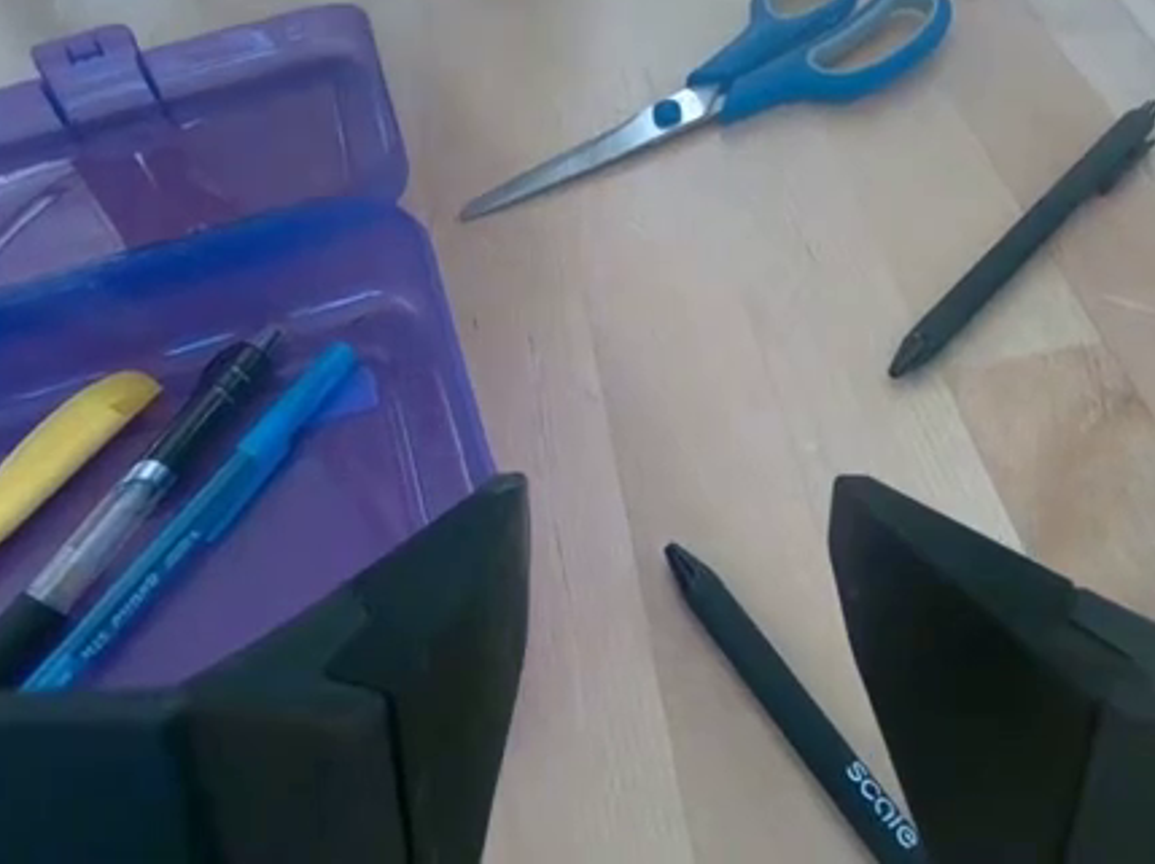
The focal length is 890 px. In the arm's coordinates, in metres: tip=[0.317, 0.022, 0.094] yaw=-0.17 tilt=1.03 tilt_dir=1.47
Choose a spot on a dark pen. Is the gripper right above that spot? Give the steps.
Dark pen: pixel (14, 644)
Where the gripper would land: (712, 764)
Error right in the image ≈ -0.162 m
Error up in the image ≈ 0.026 m
Image right, in the arm's axes = (cos(yaw), sin(yaw)) = (cos(-0.17), sin(-0.17)) = (0.986, -0.169)
Image up, in the arm's axes = (-sin(yaw), cos(yaw)) = (0.169, 0.986)
Move = error right × image right + error up × image up = -0.162 × (0.986, -0.169) + 0.026 × (0.169, 0.986) = (-0.155, 0.053) m
New position = tip + move = (0.317, 0.022) + (-0.155, 0.053) = (0.162, 0.075) m
Length of the move = √((-0.155)² + 0.053²) = 0.164 m
Lined up (within 0.02 m)? 0.164 ≥ 0.02, so no
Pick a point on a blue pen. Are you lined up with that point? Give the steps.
Blue pen: pixel (224, 496)
Where the gripper would land: (712, 764)
Error right in the image ≈ -0.121 m
Error up in the image ≈ 0.065 m
Image right, in the arm's axes = (cos(yaw), sin(yaw)) = (cos(-0.17), sin(-0.17)) = (0.986, -0.169)
Image up, in the arm's axes = (-sin(yaw), cos(yaw)) = (0.169, 0.986)
Move = error right × image right + error up × image up = -0.121 × (0.986, -0.169) + 0.065 × (0.169, 0.986) = (-0.108, 0.085) m
New position = tip + move = (0.317, 0.022) + (-0.108, 0.085) = (0.209, 0.107) m
Length of the move = √((-0.108)² + 0.085²) = 0.137 m
Lined up (within 0.02 m)? 0.137 ≥ 0.02, so no
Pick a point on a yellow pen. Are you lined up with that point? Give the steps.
Yellow pen: pixel (106, 405)
Where the gripper would land: (712, 764)
Error right in the image ≈ -0.158 m
Error up in the image ≈ 0.091 m
Image right, in the arm's axes = (cos(yaw), sin(yaw)) = (cos(-0.17), sin(-0.17)) = (0.986, -0.169)
Image up, in the arm's axes = (-sin(yaw), cos(yaw)) = (0.169, 0.986)
Move = error right × image right + error up × image up = -0.158 × (0.986, -0.169) + 0.091 × (0.169, 0.986) = (-0.140, 0.116) m
New position = tip + move = (0.317, 0.022) + (-0.140, 0.116) = (0.177, 0.138) m
Length of the move = √((-0.140)² + 0.116²) = 0.182 m
Lined up (within 0.02 m)? 0.182 ≥ 0.02, so no
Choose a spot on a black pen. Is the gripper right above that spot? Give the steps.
Black pen: pixel (1115, 152)
Where the gripper would land: (712, 764)
Error right in the image ≈ 0.141 m
Error up in the image ≈ 0.176 m
Image right, in the arm's axes = (cos(yaw), sin(yaw)) = (cos(-0.17), sin(-0.17)) = (0.986, -0.169)
Image up, in the arm's axes = (-sin(yaw), cos(yaw)) = (0.169, 0.986)
Move = error right × image right + error up × image up = 0.141 × (0.986, -0.169) + 0.176 × (0.169, 0.986) = (0.169, 0.150) m
New position = tip + move = (0.317, 0.022) + (0.169, 0.150) = (0.486, 0.172) m
Length of the move = √(0.169² + 0.150²) = 0.226 m
Lined up (within 0.02 m)? 0.226 ≥ 0.02, so no
